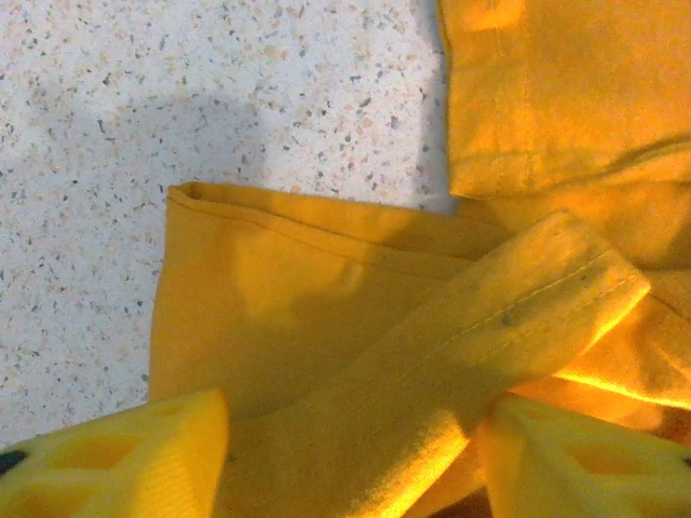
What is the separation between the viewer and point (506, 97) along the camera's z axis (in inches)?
4.31

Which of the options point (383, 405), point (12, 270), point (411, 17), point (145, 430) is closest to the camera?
point (145, 430)

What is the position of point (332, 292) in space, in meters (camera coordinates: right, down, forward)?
(-0.004, 0.010, 0.122)

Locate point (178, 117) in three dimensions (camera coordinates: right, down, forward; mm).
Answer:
(-62, -53, 156)

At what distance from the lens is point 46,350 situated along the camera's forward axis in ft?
0.59

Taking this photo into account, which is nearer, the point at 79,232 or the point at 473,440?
the point at 473,440

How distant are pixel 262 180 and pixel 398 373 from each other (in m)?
0.08

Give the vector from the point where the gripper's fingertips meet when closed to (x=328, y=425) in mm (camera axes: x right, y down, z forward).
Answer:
(-5, 6, 9)

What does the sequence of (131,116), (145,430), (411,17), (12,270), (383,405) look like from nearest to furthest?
(145,430), (383,405), (411,17), (131,116), (12,270)

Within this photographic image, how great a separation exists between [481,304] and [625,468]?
0.04m

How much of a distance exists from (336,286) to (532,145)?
0.211ft

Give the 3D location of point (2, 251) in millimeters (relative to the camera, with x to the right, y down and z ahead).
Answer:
(-156, -3, 189)

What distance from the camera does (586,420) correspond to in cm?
7.4

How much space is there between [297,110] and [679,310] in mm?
118

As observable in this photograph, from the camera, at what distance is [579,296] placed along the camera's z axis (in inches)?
3.24

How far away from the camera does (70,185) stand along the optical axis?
174 mm

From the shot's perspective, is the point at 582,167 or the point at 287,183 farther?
the point at 287,183

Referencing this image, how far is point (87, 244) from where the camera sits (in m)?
0.17

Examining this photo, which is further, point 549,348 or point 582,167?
point 582,167

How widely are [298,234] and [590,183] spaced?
79mm

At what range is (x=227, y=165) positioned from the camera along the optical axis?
0.15 meters

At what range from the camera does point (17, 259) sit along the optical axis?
0.609ft

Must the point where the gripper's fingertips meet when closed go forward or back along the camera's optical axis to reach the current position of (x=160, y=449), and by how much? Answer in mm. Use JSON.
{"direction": "back", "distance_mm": 28}

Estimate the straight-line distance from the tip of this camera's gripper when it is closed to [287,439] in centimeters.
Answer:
2.5

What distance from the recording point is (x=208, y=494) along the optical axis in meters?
0.08

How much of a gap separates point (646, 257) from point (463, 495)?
7.3 cm

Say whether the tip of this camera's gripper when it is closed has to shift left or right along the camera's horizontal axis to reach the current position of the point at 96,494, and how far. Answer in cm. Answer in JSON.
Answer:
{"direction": "left", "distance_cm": 3.4}
